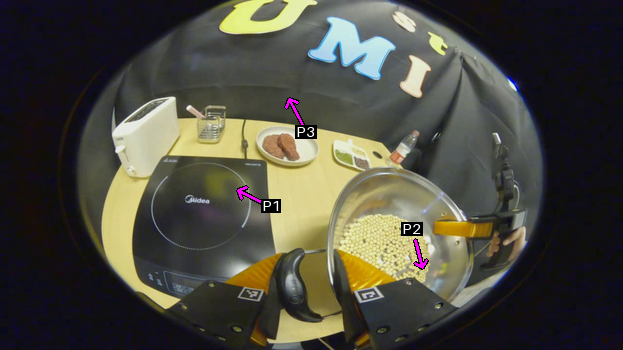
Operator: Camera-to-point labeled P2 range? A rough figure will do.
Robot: About 16 cm
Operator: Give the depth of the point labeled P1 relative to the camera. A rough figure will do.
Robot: About 30 cm
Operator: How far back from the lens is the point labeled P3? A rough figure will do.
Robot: About 57 cm
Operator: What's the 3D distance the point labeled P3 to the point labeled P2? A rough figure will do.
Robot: About 73 cm
